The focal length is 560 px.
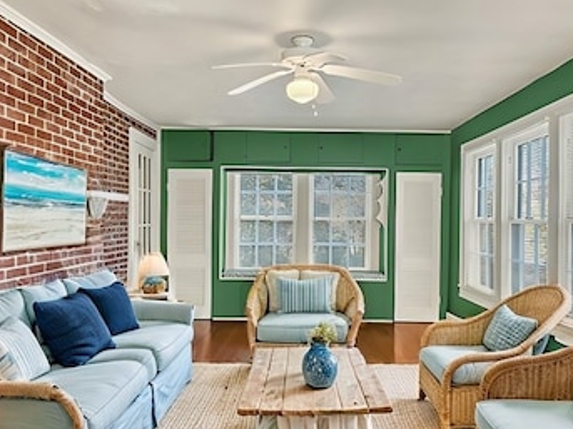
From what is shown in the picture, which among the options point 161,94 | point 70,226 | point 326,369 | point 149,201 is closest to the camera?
point 326,369

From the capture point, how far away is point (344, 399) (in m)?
2.65

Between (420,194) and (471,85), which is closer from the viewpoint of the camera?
(471,85)

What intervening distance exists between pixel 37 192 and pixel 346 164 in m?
4.36

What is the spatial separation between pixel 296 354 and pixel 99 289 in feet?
4.95

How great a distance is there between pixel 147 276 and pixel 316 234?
2.80 metres

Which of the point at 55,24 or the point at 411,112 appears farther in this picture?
the point at 411,112

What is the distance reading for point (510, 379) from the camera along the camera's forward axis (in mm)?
2720

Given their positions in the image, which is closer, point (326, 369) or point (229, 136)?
point (326, 369)

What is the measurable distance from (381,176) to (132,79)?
3.66 metres

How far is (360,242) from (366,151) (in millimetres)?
1221

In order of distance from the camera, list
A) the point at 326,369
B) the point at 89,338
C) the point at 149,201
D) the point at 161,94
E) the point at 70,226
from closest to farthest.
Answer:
1. the point at 326,369
2. the point at 89,338
3. the point at 70,226
4. the point at 161,94
5. the point at 149,201

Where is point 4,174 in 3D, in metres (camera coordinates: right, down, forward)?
(-1.64, -0.23, 3.31)

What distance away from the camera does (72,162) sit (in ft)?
14.3

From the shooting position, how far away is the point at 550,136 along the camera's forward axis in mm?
4340

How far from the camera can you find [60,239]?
4.06 m

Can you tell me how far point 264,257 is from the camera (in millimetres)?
7516

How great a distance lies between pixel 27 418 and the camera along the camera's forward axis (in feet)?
7.67

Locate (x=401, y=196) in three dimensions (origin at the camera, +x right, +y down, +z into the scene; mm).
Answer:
(1509, -232, 7306)

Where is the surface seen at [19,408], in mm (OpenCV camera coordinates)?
(-1132, 823, 2344)

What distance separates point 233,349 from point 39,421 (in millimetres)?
3497

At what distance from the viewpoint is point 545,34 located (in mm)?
3563

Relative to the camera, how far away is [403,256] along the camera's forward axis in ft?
23.9
